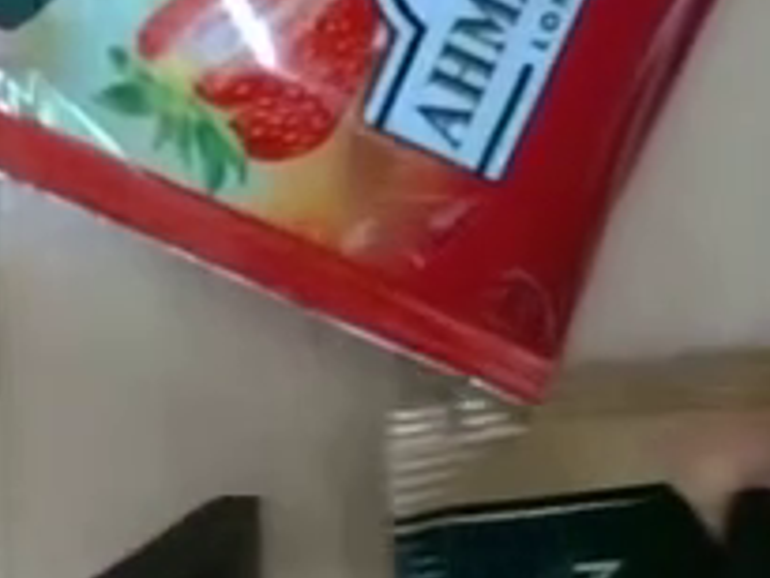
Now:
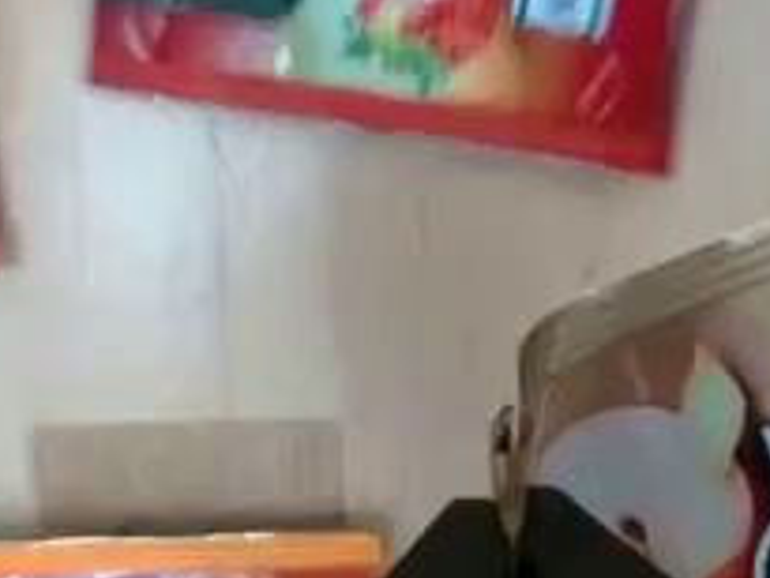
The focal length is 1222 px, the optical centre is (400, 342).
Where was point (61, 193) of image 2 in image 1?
out of view
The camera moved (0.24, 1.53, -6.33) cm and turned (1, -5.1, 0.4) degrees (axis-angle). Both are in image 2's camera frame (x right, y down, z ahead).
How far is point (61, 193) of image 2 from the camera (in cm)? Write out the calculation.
In image 1: out of view, so can't triangulate
Estimated depth ≈ 16.5 cm
